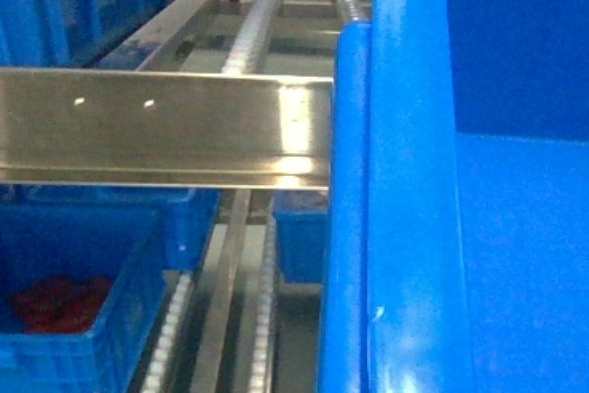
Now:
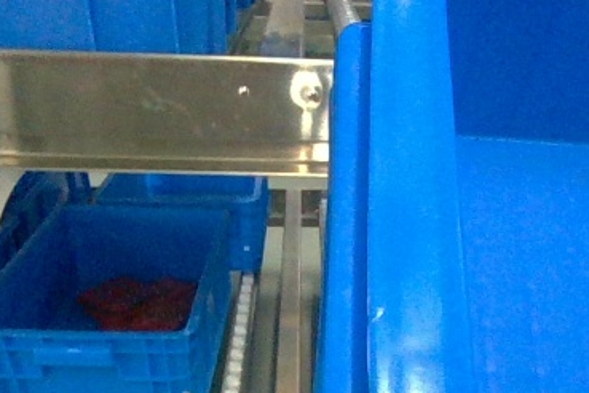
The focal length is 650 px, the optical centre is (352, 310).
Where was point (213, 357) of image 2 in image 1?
[134, 357]
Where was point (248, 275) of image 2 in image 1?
[185, 274]
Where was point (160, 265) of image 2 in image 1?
[92, 266]
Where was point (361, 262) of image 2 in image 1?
moved
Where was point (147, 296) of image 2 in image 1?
[76, 296]
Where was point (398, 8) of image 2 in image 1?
moved
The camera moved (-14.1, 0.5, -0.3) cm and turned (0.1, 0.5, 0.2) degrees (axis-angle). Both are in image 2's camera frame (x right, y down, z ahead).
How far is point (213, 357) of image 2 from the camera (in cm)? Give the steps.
Match in image 1: (134, 357)
Lens distortion: small
Without the rotation = (134, 357) rotated by (-0.1, -0.5, -0.2) degrees = (128, 359)
Disparity in x = 128 − 213 = -85 px
Pixels from centre = 128 − 352 = -224 px
Depth = (focal length × move right − pixels from centre × move ahead) / disparity = (650 × (-14.1) − (-224) × (-0.3)) / (-85) = (-9165 − 67.2) / (-85) = -9232.2 / (-85) = 108.6 cm
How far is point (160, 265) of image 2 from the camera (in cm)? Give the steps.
Match in image 1: (92, 266)
Lens distortion: small
Without the rotation = (92, 266) rotated by (-0.1, -0.5, -0.2) degrees = (85, 268)
Disparity in x = 85 − 160 = -75 px
Pixels from centre = 85 − 352 = -267 px
Depth = (focal length × move right − pixels from centre × move ahead) / disparity = (650 × (-14.1) − (-267) × (-0.3)) / (-75) = (-9165 − 80.1) / (-75) = -9245.1 / (-75) = 123.3 cm
